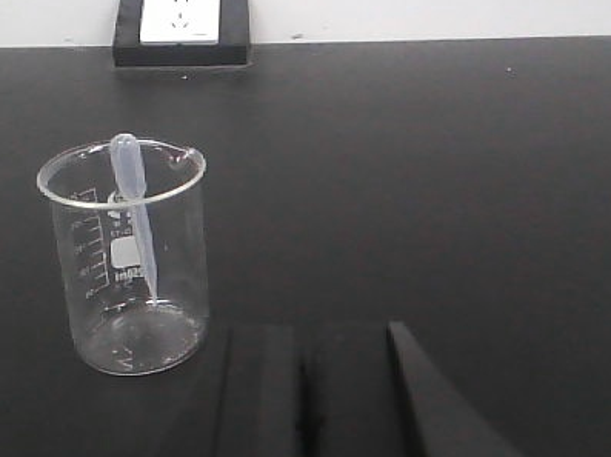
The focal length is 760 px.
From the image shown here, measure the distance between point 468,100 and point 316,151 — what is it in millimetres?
185

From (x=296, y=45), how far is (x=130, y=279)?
23.50 inches

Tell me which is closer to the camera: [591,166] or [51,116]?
[591,166]

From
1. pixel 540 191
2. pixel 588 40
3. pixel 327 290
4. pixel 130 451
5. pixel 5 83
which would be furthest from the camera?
pixel 588 40

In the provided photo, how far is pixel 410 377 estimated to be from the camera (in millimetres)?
99

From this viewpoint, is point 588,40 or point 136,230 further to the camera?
point 588,40

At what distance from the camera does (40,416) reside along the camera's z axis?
0.349 m

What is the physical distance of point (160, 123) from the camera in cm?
66.9

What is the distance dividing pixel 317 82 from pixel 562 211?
0.332m

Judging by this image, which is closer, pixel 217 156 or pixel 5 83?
pixel 217 156

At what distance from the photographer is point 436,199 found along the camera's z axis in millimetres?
527

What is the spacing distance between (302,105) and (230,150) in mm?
122

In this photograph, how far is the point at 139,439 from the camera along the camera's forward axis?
1.102 ft

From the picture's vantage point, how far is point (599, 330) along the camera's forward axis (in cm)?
39.7

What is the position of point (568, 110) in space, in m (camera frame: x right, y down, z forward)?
(0.237, -0.107, 0.682)

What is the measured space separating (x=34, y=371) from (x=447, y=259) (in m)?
0.237

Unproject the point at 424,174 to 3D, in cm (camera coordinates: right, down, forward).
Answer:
(8.9, -4.0, 56.6)

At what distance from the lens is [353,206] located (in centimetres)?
52.0

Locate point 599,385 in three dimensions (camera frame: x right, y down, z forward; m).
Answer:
(0.136, 0.073, 0.361)

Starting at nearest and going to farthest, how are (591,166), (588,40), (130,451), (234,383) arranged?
(234,383) → (130,451) → (591,166) → (588,40)

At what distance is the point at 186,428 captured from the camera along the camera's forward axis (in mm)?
92

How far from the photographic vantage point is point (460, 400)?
3.68 inches

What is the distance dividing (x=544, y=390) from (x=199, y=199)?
0.599 ft
